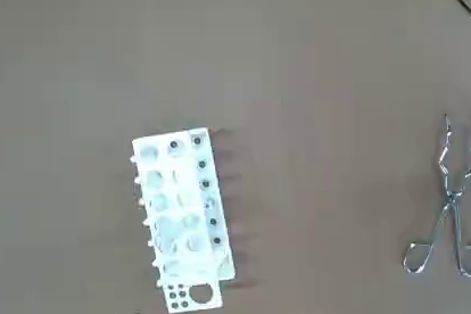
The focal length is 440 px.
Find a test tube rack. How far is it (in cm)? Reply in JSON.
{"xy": [184, 222], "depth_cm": 53.9}
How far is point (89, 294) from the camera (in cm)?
66.1
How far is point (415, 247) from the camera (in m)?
0.628
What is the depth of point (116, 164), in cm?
62.4
